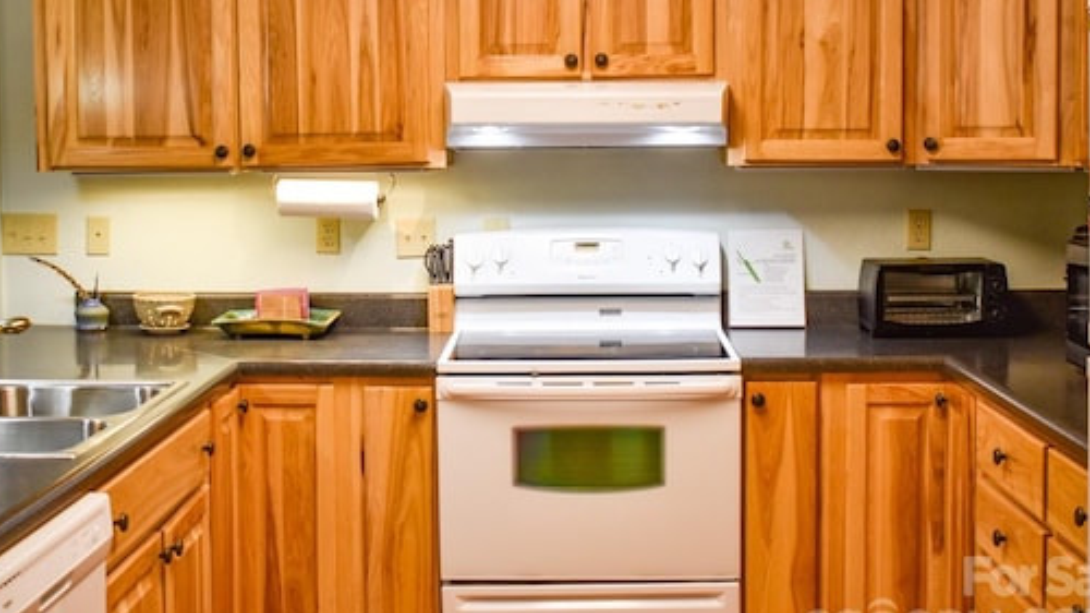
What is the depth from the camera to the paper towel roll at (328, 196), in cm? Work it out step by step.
Opposite edges: (274, 193), (382, 199)
Real span parallel to the image plane ≈ 29.3 cm
Span in the image = sqrt((382 - 274)^2 + (199 - 193)^2) = 108 px
Focal length ≈ 1010 px
Depth = focal length * real span / span in the image = 1010 * 29.3 / 108 = 274.0 cm
